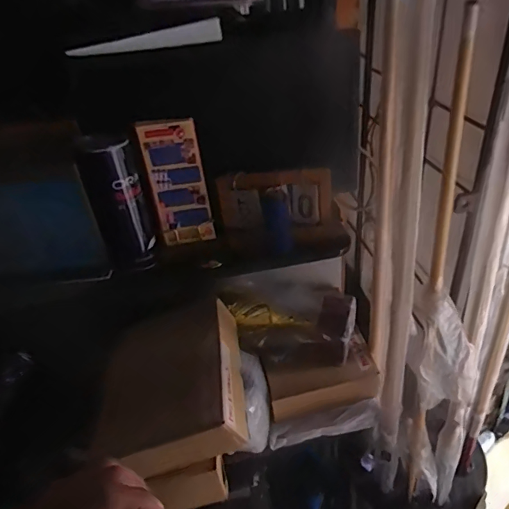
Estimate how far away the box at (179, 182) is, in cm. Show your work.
Endpoints: (161, 120), (188, 244)
Actual size ≈ 20.9 cm
Apparent size = sqrt((188 - 161)^2 + (244 - 120)^2) = 127 px
Focal length ≈ 450 px
Distance = focal length * actual size / apparent size = 450 * 20.9 / 127 = 74.1 cm
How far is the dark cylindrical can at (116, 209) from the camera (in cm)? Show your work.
Endpoints: (97, 135), (136, 267)
Actual size ≈ 22.2 cm
Apparent size = sqrt((136 - 97)^2 + (267 - 135)^2) = 138 px
Distance = focal length * actual size / apparent size = 450 * 22.2 / 138 = 72.4 cm
